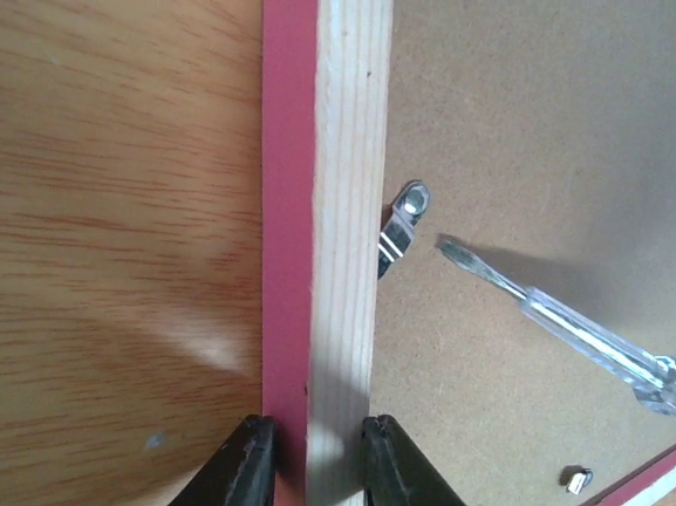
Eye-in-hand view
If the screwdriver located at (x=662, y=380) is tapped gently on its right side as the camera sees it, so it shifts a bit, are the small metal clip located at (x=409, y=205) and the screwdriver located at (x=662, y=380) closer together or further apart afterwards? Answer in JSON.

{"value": "closer together"}

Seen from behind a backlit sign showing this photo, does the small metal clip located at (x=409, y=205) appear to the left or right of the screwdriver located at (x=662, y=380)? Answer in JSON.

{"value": "right"}

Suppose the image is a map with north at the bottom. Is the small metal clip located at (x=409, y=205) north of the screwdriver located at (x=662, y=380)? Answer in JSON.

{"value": "no"}

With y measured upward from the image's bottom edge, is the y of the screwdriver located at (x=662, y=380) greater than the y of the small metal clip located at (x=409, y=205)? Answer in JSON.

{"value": "no"}

